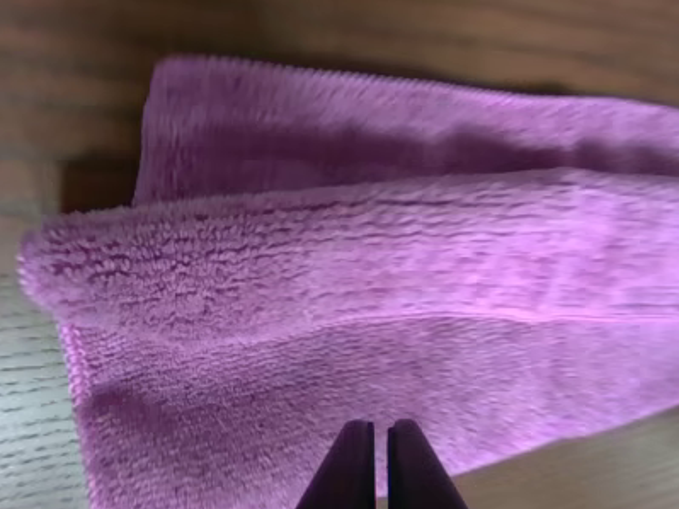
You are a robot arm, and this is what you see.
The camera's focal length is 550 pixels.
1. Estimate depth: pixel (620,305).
8.3 in
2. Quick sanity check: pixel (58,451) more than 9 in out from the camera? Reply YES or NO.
NO
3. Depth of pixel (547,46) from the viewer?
7.4 in
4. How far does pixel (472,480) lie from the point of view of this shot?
8.6 in
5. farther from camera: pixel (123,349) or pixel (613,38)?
pixel (613,38)
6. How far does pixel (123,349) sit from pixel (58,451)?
1.5 in
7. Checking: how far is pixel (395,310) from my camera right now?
6.8 in
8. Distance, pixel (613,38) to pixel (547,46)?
1.2 in
